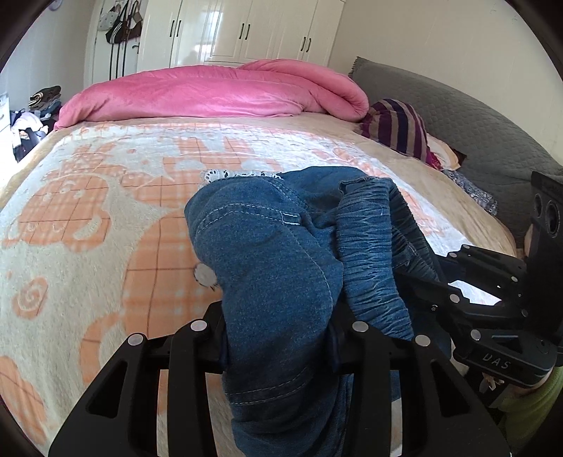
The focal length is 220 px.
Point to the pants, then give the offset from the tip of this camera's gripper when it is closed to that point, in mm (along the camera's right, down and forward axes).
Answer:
(274, 246), offset (-2, -28, -33)

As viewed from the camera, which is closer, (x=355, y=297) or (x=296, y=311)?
(x=296, y=311)

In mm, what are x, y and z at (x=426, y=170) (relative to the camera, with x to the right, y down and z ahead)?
(657, -277, 778)

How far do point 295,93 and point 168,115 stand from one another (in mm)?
590

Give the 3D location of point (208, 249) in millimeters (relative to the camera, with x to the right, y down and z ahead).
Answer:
(-35, 9, 103)

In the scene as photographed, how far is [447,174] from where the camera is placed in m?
0.89

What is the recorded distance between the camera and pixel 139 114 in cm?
53.6

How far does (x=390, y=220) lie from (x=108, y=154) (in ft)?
1.70

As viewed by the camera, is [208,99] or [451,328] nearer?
[451,328]

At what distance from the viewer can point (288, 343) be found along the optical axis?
0.243 ft

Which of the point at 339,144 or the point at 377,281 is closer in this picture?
the point at 377,281

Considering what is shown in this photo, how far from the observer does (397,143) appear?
2.928ft

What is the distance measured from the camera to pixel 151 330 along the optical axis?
14.8cm

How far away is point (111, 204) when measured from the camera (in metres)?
0.24

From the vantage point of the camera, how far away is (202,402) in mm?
44

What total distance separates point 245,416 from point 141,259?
0.638ft

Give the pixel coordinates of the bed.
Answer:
(88, 246)

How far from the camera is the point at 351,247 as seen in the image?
11.0 cm

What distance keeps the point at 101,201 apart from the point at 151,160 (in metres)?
0.14
